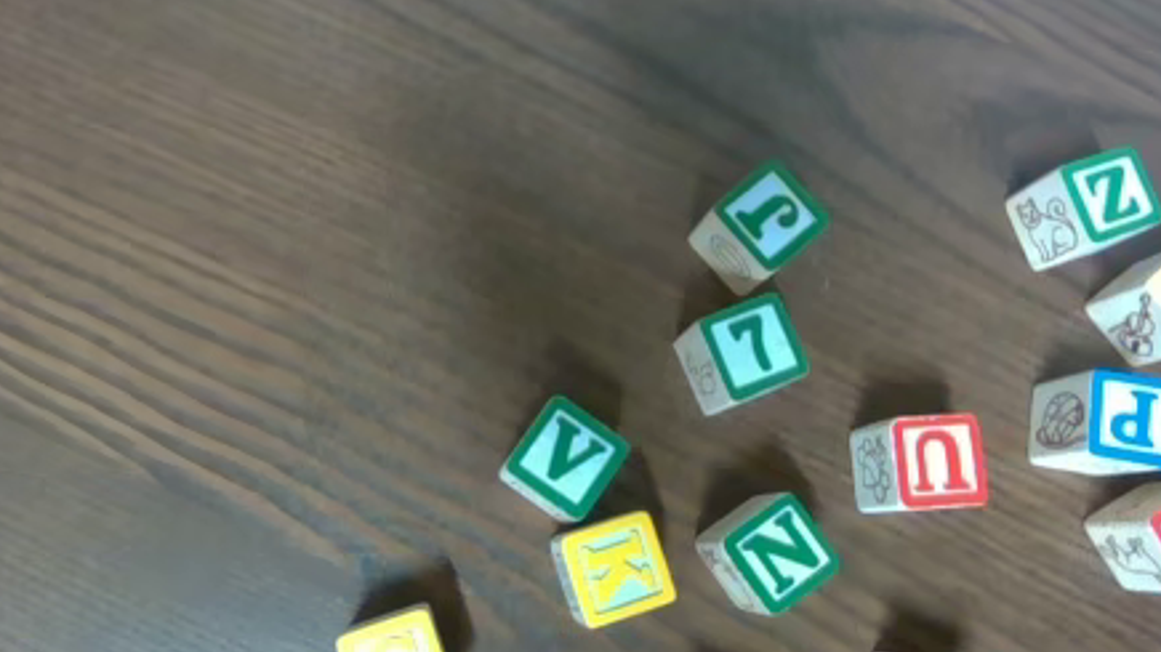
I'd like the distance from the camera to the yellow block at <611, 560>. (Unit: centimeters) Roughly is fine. 27 centimetres
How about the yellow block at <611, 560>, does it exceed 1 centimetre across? yes
